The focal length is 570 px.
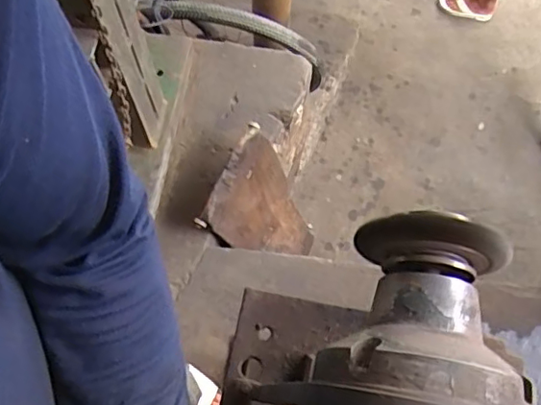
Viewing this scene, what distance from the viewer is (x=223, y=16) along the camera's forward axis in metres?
1.616

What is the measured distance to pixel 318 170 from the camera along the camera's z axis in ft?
7.782

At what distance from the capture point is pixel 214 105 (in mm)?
1573

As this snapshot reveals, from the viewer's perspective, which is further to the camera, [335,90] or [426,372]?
[335,90]

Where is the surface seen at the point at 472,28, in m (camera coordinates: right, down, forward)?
(0.930, -0.804, 2.639)

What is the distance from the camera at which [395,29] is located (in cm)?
270.6

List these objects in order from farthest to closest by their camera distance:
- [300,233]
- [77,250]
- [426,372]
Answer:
[300,233], [426,372], [77,250]

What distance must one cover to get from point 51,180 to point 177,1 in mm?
1468

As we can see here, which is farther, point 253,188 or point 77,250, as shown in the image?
point 253,188

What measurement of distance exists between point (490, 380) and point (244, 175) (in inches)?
42.36

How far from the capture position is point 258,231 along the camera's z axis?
163.4 centimetres

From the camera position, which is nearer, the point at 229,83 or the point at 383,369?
the point at 383,369

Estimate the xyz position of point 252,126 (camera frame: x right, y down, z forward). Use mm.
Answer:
(-45, -188, 1397)

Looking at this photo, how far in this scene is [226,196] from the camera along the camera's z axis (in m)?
1.369

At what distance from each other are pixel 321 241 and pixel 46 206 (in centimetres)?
195.4

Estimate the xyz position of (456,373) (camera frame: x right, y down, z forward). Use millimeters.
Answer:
(117, 108, 359)

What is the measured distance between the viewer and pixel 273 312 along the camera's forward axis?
0.599m

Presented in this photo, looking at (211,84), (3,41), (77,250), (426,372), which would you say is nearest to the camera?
(3,41)

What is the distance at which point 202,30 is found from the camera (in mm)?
1841

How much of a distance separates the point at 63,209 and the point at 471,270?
305 mm

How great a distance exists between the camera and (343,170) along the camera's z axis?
238.0 cm

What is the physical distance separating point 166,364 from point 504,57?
2558 mm

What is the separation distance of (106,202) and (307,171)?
2.041m
